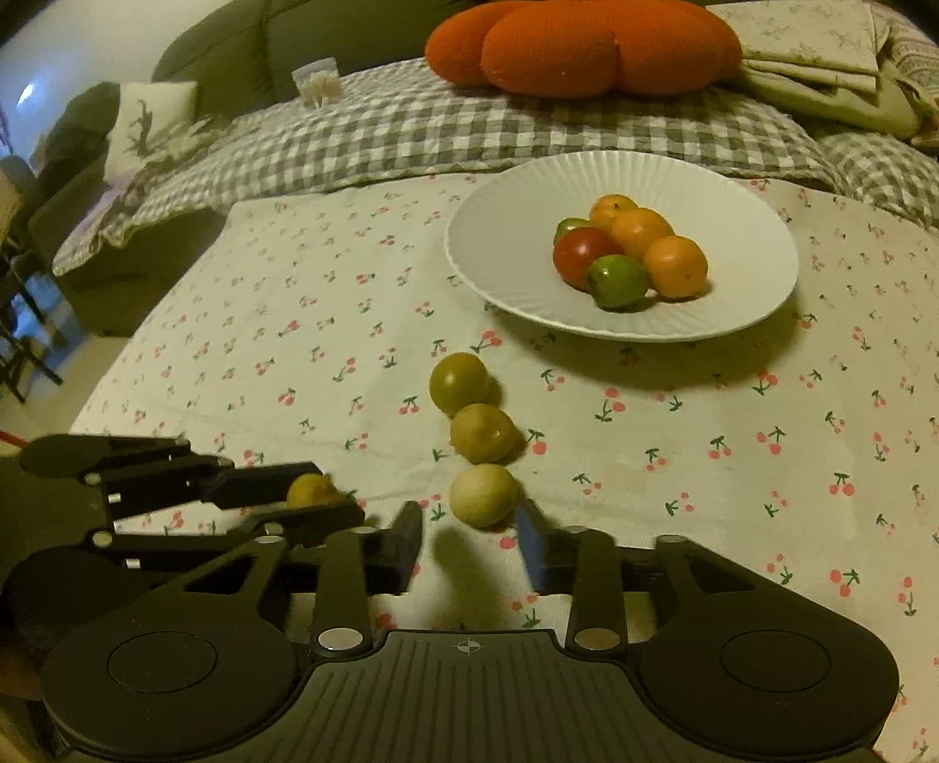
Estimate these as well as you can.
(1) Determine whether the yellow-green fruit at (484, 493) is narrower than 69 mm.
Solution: yep
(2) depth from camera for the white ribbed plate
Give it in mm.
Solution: Close to 262 mm.
